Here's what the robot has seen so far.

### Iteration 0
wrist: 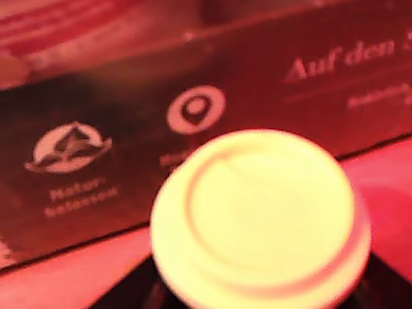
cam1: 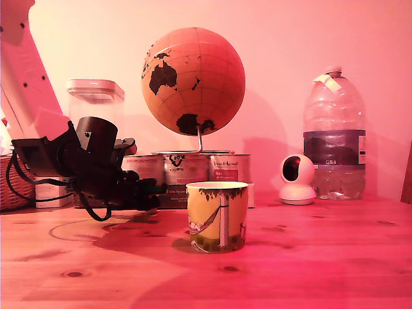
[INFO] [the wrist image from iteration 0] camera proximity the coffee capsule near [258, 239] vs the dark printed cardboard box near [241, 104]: the coffee capsule
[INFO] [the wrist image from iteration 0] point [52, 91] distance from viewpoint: 5 inches

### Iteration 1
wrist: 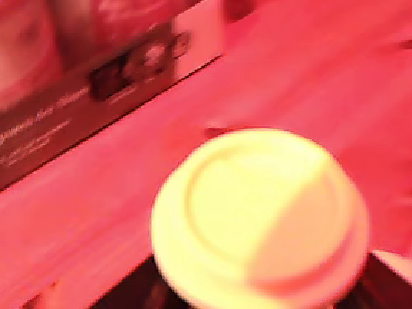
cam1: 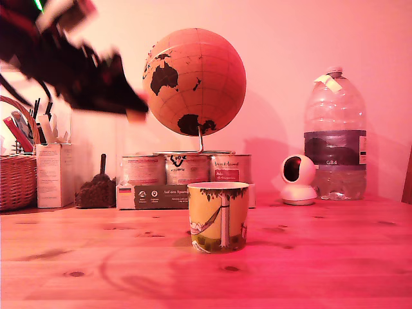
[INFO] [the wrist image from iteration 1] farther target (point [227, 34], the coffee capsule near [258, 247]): point [227, 34]
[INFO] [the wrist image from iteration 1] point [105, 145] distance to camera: 16 inches
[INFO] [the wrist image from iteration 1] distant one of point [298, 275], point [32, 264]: point [32, 264]
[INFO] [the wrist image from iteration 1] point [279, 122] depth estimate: 16 inches
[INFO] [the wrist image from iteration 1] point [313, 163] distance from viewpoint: 4 inches
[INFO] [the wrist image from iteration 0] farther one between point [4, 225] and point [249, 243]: point [4, 225]
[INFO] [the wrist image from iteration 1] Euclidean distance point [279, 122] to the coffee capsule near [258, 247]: 13 inches
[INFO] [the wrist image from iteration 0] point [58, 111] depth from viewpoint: 5 inches
